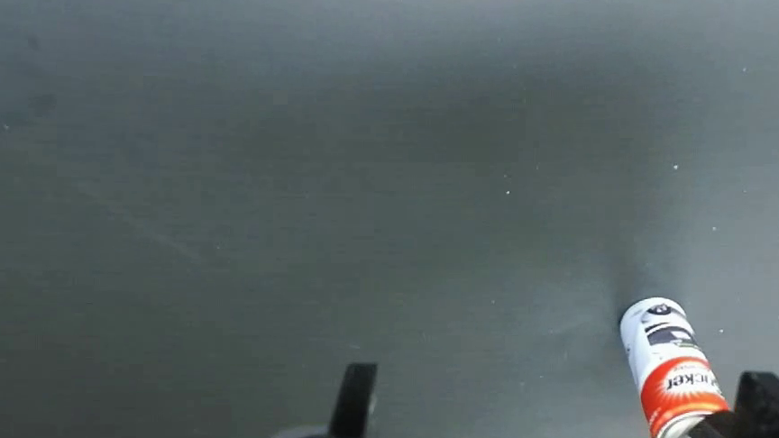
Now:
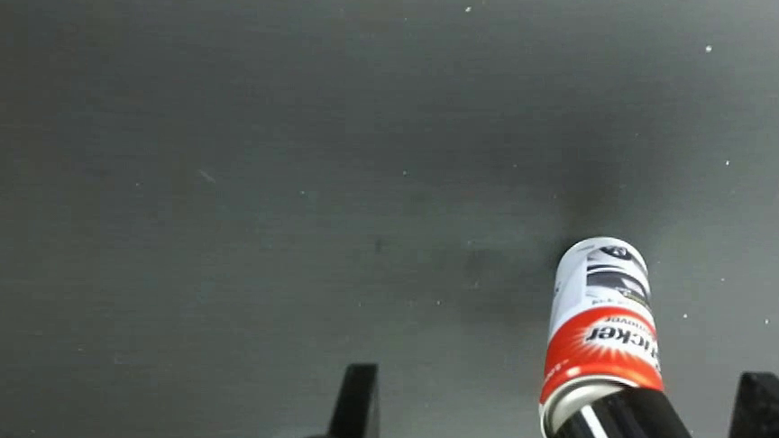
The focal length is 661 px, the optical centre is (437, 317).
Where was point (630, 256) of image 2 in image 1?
[671, 309]
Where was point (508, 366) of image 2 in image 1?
[604, 403]
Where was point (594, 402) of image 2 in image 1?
[689, 432]
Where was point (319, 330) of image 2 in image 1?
[457, 421]
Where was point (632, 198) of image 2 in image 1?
[657, 269]
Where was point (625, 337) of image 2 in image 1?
[691, 379]
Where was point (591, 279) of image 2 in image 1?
[651, 340]
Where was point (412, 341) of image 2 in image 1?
[528, 408]
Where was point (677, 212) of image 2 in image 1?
[692, 268]
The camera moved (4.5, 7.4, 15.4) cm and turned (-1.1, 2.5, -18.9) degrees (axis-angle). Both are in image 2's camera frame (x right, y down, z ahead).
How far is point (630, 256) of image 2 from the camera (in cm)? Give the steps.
In image 1: (671, 309)
Lens distortion: small
Without the rotation = (671, 309) rotated by (1.1, -2.5, 18.9) degrees = (632, 367)
Shift in y = 367 - 256 = 111 px
Pixels from centre = 367 - 317 = 50 px
Depth = (focal length × move down - pixels from centre × move ahead) / shift = (661 × 7.4 - 50 × 15.4) / 111 = (4891.4 - 770) / 111 = 4121.4 / 111 = 37.1 cm
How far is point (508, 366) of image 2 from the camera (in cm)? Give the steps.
In image 1: (604, 403)
Lens distortion: small
Without the rotation = (604, 403) rotated by (1.1, -2.5, 18.9) degrees = (539, 434)
Shift in y = 434 - 366 = 68 px
Pixels from centre = 434 - 317 = 117 px
Depth = (focal length × move down - pixels from centre × move ahead) / shift = (661 × 7.4 - 117 × 15.4) / 68 = (4891.4 - 1801.8) / 68 = 3089.6 / 68 = 45.4 cm
